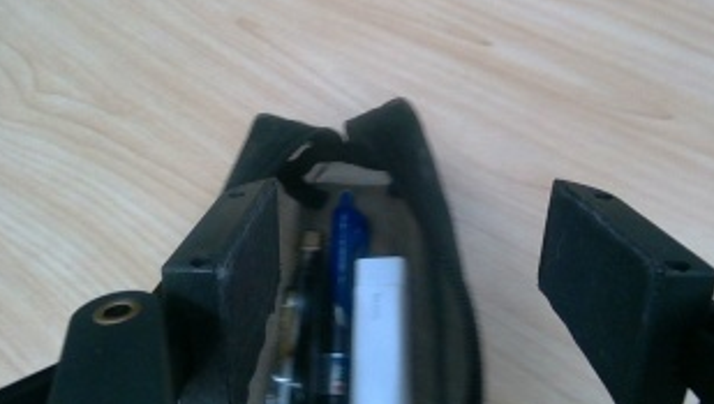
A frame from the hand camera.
### Check whether the distance from the camera to the spot at (227, 342) is below 0.1 meters. Return a boolean.
true

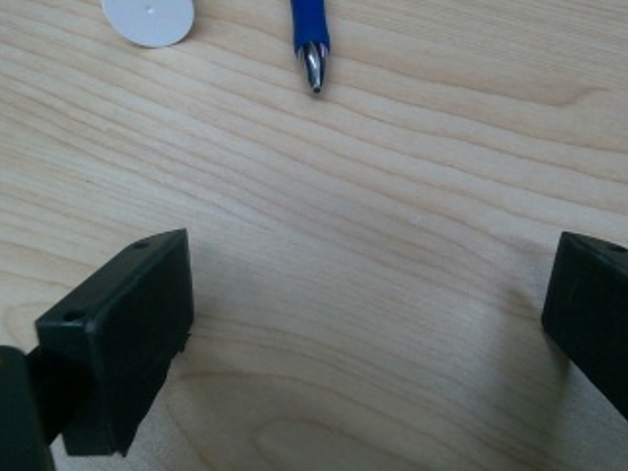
### Check whether the distance from the camera to the stick near (311, 26) is below 0.19 meters. Return a boolean.
true

